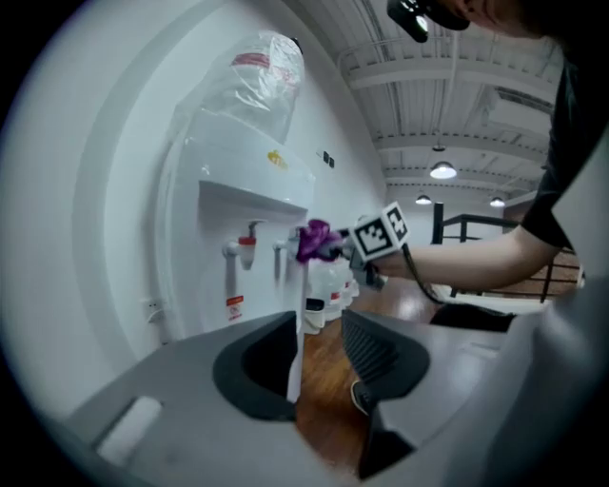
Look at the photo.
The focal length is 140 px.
Quick one: depth of the cloth at (311, 240) in inches? Reply in plain English.
In this image, the depth of the cloth at (311, 240) is roughly 12.2 inches.

Quick one: depth of the dispenser at (247, 190) in inches? Reply in plain English.
In this image, the depth of the dispenser at (247, 190) is roughly 7.3 inches.

Quick one: depth of point (391, 155) in inches? Reply in plain English.
In this image, the depth of point (391, 155) is roughly 129.9 inches.

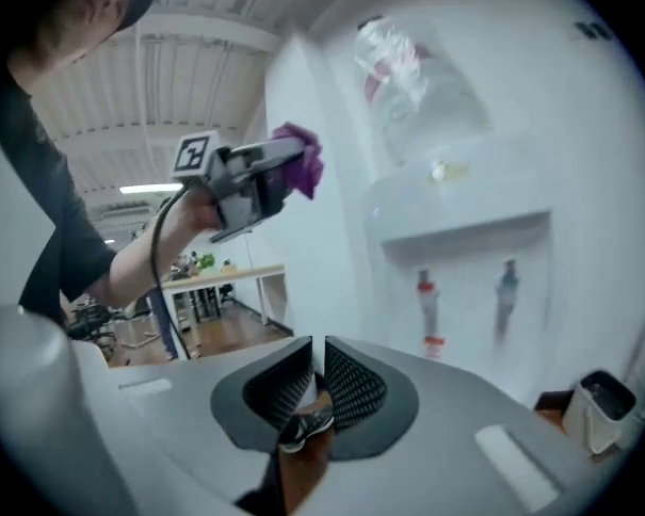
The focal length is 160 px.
Quick one: depth of point (214, 171) in inches? Reply in plain English.
In this image, the depth of point (214, 171) is roughly 6.4 inches.

Quick one: depth of the dispenser at (463, 214) in inches? Reply in plain English.
In this image, the depth of the dispenser at (463, 214) is roughly 6.2 inches.

Quick one: depth of point (444, 353) in inches? Reply in plain English.
In this image, the depth of point (444, 353) is roughly 8.3 inches.

